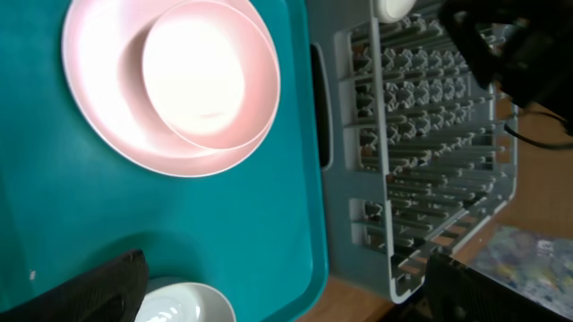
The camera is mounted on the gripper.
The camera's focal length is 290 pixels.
What depth would a depth sensor at the camera report for the surface at (507, 70)?
Answer:
About 21.3 cm
What depth would a depth sensor at the camera report for the surface at (114, 229)?
Answer:
About 24.2 cm
What depth would a depth sensor at the camera report for the surface at (290, 146)?
Answer:
About 35.3 cm
What depth would a depth sensor at the camera report for the surface at (453, 65)?
Answer:
About 54.2 cm
What depth would a depth sensor at the camera report for the surface at (306, 97)?
Answer:
About 35.2 cm
What depth would a depth sensor at the camera report for the surface at (451, 59)?
Answer:
About 53.3 cm
how far away is the surface at (339, 185) from the camera in this shot
Answer:
About 35.5 cm
